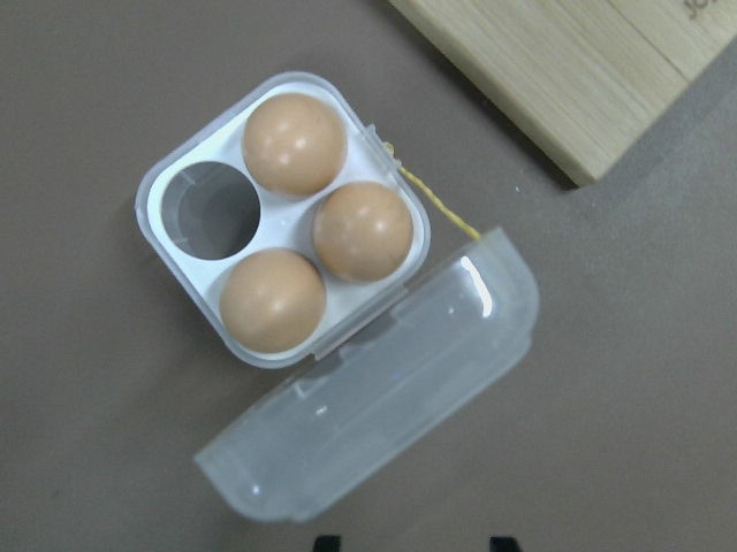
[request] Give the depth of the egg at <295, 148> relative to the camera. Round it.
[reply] 8 in
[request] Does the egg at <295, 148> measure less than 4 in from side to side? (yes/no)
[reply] yes
